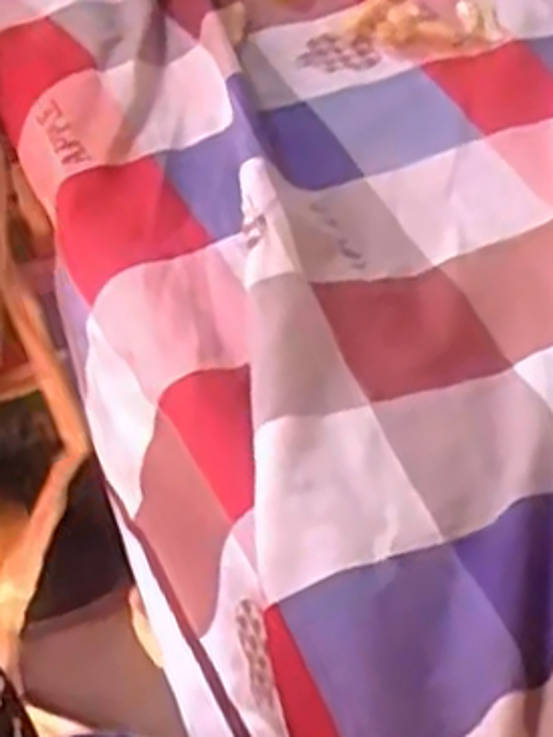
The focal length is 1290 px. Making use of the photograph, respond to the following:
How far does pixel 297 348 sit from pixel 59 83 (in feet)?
0.806

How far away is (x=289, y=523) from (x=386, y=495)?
4.6 centimetres

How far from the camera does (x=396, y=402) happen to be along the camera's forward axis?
0.559 m

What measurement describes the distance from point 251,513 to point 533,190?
249 millimetres

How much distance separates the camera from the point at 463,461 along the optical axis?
0.538m

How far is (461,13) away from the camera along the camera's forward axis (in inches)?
30.73

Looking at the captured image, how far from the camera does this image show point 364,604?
49.4cm

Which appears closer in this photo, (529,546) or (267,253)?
(529,546)

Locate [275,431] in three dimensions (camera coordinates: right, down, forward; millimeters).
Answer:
(0, 25, 533)

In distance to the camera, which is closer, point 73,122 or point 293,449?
point 293,449

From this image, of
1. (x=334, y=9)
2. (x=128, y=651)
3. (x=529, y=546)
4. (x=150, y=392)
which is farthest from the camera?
(x=128, y=651)

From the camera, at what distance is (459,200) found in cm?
66.6

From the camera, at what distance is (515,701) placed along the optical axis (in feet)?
1.500

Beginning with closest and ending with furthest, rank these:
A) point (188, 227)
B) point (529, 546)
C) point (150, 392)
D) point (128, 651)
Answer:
1. point (529, 546)
2. point (150, 392)
3. point (188, 227)
4. point (128, 651)

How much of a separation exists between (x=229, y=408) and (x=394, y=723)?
0.519 ft

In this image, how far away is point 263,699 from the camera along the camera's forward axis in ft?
1.765

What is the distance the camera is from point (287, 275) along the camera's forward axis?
1.930 feet

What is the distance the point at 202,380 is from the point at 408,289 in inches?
4.55

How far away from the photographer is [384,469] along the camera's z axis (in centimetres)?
53.2

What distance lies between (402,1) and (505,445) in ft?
1.116

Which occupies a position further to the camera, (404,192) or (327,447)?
(404,192)

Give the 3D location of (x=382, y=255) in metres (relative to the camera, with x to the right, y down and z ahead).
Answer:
(0.053, -0.056, 0.641)

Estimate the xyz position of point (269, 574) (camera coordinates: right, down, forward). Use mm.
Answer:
(-2, 77, 498)
